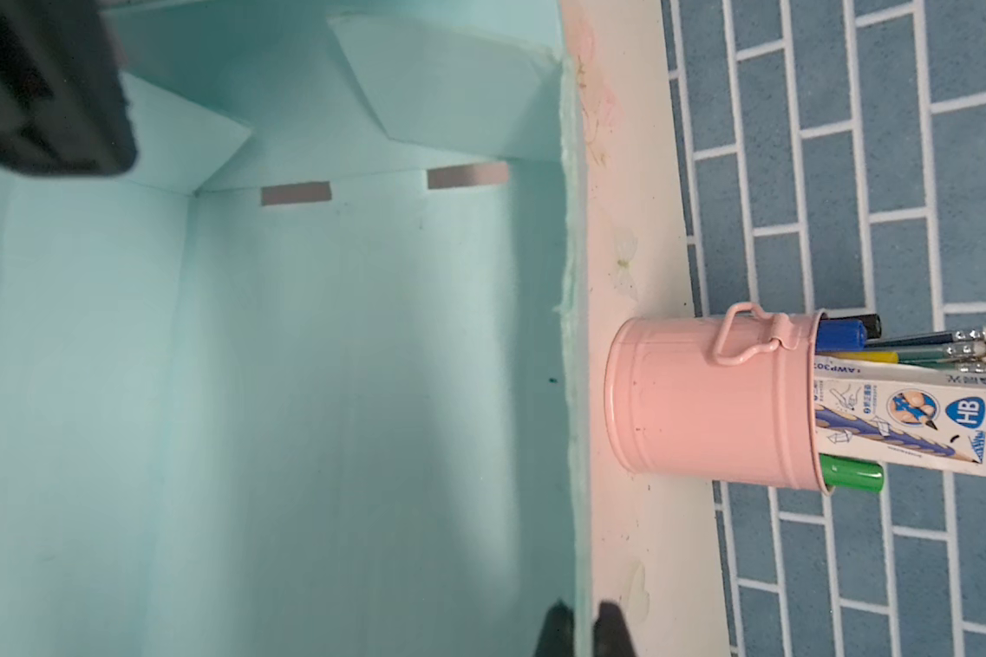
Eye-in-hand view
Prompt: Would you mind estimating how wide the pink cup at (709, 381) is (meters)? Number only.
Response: 0.113

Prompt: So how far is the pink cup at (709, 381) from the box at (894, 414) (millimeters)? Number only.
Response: 97

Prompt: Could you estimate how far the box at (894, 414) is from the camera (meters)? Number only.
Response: 0.311

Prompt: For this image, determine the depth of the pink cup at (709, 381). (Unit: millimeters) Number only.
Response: 321

